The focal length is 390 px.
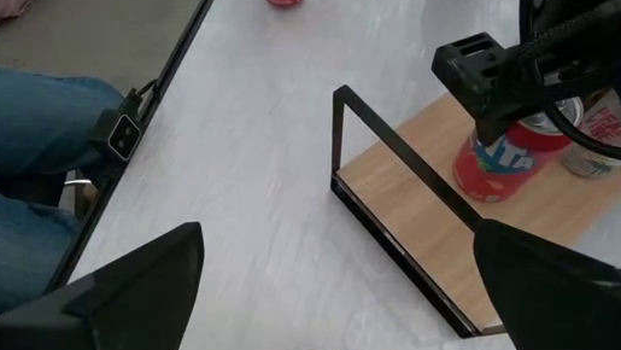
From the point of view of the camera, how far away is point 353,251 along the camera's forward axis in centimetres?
41.6

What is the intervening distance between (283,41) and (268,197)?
23.9 centimetres

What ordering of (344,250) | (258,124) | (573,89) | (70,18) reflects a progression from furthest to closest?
(70,18) > (258,124) > (344,250) > (573,89)

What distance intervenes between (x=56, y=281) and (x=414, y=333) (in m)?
0.375

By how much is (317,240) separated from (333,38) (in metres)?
0.296

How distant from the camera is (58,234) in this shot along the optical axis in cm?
53.8

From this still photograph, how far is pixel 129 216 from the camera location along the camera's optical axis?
44.0cm

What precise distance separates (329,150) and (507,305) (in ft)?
1.261

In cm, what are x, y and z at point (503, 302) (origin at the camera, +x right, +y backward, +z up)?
(4.6, -9.5, -3.1)

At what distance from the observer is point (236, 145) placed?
479 millimetres

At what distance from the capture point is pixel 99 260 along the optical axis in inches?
16.45

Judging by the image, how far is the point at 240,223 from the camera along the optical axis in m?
0.433

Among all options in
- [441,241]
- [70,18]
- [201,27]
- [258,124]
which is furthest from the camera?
[70,18]

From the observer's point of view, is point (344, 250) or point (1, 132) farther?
point (1, 132)

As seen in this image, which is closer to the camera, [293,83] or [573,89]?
[573,89]

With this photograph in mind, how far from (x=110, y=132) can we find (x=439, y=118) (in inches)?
14.27

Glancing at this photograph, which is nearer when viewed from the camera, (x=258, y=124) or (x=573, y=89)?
(x=573, y=89)

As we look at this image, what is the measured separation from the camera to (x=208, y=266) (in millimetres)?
412

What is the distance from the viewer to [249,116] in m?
0.497

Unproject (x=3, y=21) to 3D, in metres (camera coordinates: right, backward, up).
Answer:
(-1.190, -1.478, 0.595)

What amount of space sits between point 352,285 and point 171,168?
9.84 inches

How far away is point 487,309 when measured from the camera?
344 millimetres

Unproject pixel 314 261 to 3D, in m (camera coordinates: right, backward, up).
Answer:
(0.004, -0.412, -0.091)
